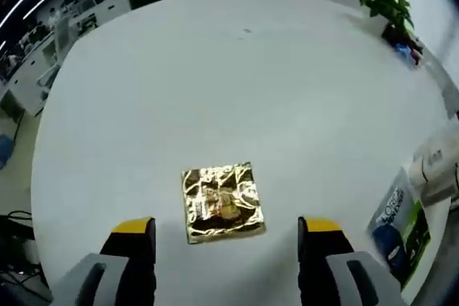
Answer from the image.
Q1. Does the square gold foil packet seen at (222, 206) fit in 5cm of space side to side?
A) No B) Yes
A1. A

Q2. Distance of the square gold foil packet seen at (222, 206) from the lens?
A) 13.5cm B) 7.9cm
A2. A

